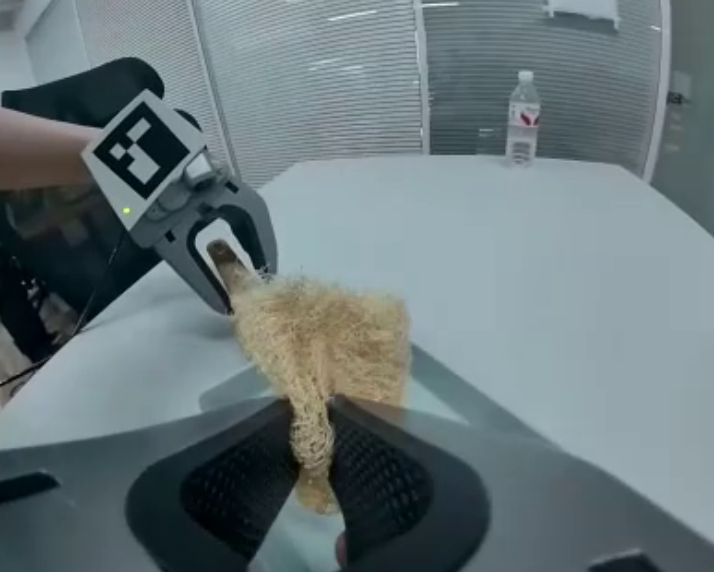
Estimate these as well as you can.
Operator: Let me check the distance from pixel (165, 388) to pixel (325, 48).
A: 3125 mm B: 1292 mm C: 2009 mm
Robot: B
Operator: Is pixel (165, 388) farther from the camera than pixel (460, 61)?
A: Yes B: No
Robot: B
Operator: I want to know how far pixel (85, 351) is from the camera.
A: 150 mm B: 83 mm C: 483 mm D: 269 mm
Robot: D
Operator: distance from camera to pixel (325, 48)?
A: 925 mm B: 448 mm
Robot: A
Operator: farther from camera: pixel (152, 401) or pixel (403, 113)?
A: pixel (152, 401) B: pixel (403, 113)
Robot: B
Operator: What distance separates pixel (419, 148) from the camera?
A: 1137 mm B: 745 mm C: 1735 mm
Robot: A
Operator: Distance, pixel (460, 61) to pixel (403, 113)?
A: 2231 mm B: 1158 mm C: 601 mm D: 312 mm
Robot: D
